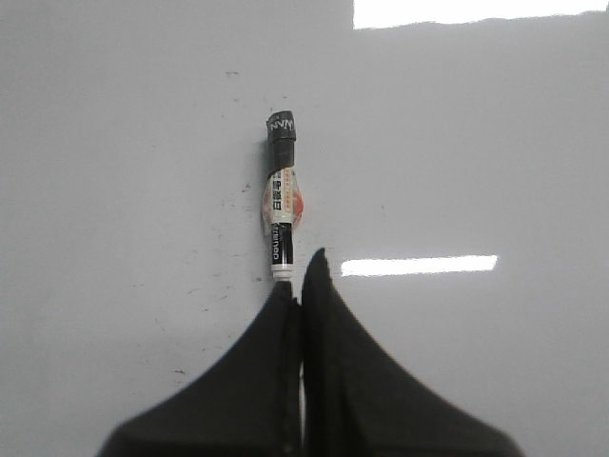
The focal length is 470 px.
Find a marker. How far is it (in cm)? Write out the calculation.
Position in the image: (282, 202)
Endpoints: (265, 196), (301, 196)
Size in pixels = 301 - 265 = 36 px
Actual size ≈ 2.6 cm
Depth = focal length * actual size / size in pixels = 470 * 2.6 / 36 = 33.9 cm
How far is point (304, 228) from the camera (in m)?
0.341
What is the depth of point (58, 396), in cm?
32.0
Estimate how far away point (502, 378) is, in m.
0.318
